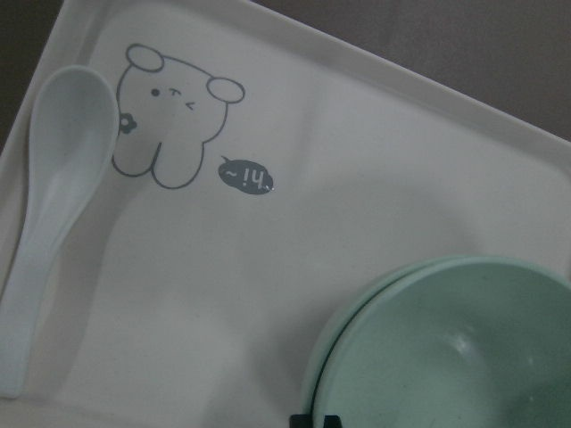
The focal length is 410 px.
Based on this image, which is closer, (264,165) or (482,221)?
(264,165)

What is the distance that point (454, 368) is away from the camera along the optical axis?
0.662 feet

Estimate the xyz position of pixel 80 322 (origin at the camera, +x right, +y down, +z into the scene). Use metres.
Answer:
(-0.095, 0.049, 0.192)

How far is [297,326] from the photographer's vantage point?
0.212 m

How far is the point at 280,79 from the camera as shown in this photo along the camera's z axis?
21.5cm

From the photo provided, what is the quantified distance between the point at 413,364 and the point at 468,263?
0.058 m

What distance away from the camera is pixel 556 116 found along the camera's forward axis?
0.820 feet

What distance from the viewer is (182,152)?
0.670ft

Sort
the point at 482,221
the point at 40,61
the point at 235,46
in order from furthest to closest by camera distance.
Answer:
the point at 482,221 → the point at 235,46 → the point at 40,61

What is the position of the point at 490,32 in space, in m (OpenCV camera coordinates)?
(0.120, -0.108, 0.243)

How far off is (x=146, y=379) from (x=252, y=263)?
0.074 meters

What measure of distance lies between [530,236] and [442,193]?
6.1 centimetres

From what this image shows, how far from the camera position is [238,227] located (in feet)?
0.683

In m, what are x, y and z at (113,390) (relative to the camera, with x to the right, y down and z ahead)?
(-0.081, 0.082, 0.194)

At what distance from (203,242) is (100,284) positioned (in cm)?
5.1

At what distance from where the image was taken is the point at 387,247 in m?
0.223

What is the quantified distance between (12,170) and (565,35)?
0.314 meters

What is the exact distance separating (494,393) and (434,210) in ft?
0.314

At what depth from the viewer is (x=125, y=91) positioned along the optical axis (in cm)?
20.0

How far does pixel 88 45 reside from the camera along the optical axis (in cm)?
19.6

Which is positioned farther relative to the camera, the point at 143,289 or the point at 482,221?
the point at 482,221

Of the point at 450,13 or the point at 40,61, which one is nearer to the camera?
the point at 40,61

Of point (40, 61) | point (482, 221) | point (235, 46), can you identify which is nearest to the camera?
point (40, 61)
